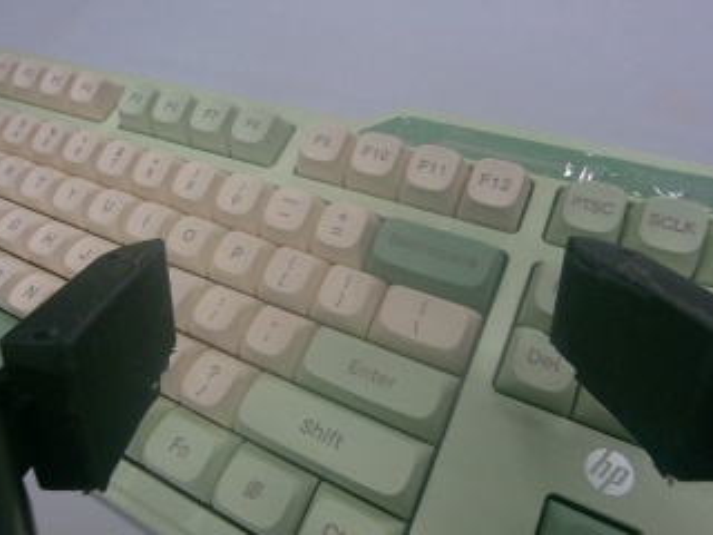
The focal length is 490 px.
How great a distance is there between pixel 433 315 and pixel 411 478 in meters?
0.041

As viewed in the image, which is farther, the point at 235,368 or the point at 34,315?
the point at 235,368

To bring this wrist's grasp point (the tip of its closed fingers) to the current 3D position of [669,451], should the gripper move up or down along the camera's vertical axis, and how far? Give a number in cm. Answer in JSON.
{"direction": "down", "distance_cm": 2.0}

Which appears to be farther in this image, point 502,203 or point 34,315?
point 502,203

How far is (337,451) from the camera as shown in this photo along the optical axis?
118mm

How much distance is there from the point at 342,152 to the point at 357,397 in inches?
3.07

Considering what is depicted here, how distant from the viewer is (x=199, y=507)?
0.396ft

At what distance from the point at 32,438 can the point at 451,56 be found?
0.228m

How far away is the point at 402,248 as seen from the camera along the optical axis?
139 millimetres

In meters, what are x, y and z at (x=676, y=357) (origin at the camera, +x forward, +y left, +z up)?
(0.072, -0.046, -0.013)

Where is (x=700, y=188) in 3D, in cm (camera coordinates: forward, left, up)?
(14.1, -9.6, 2.2)

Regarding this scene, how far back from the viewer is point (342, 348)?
0.131 meters

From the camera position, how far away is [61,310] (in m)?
0.068

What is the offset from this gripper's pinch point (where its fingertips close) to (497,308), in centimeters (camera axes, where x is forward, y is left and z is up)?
(2.2, -3.6, -0.5)

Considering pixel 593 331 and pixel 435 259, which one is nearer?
pixel 593 331

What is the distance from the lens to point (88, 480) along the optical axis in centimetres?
6.7

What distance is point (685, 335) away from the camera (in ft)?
0.230

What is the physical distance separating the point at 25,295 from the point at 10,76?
4.77 inches

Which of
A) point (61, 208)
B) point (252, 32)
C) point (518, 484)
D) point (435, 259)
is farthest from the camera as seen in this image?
point (252, 32)

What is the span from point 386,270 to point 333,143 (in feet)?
0.158

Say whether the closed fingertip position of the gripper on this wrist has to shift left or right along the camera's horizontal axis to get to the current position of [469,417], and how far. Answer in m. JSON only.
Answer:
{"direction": "right", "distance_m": 0.026}

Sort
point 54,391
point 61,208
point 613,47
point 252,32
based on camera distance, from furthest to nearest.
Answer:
1. point 252,32
2. point 613,47
3. point 61,208
4. point 54,391

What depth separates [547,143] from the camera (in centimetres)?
15.6

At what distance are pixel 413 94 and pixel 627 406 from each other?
176mm

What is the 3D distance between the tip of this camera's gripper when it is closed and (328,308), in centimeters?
2.7

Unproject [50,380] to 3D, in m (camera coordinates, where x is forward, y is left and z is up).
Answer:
(0.062, 0.041, -0.015)

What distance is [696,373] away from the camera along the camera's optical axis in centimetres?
6.9
